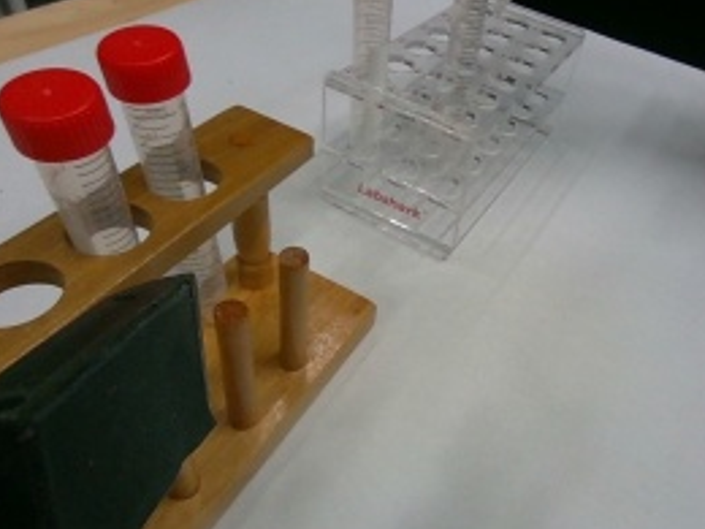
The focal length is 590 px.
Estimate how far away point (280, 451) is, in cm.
21.8
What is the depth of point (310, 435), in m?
0.225
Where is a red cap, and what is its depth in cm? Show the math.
Pixel: (50, 101)
Endpoints: (40, 71), (69, 159)
Apparent size = sqrt((69 - 40)**2 + (159 - 71)**2) = 93 px
Actual size ~ 2.1 cm
Distance = focal length * actual size / apparent size = 590 * 2.1 / 93 = 13.3 cm
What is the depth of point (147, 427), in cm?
7.3
